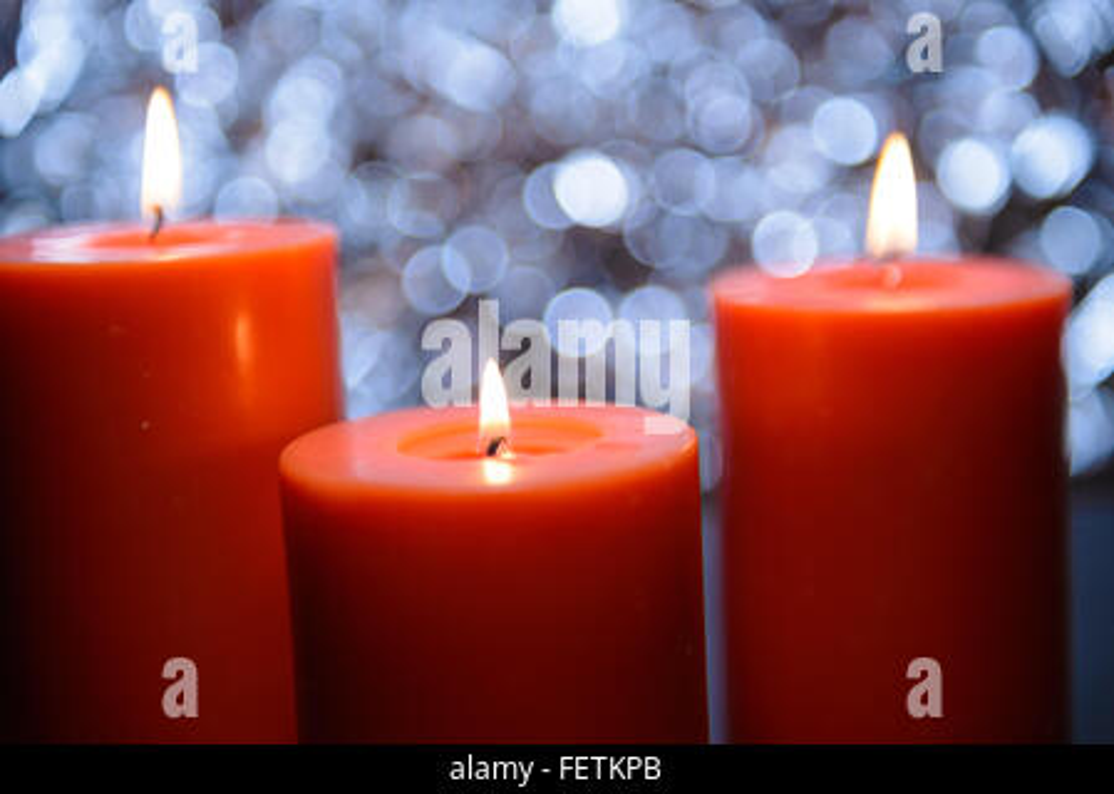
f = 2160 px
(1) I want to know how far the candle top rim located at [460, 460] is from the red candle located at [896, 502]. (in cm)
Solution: 8.0 cm.
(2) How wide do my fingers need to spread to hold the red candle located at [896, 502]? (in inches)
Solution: 2.4 in.
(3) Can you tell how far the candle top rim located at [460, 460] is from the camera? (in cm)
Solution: 38.9 cm.
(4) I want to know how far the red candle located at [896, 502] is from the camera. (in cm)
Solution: 39.4 cm.
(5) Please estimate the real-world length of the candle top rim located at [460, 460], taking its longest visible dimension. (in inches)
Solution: 2.9 in.
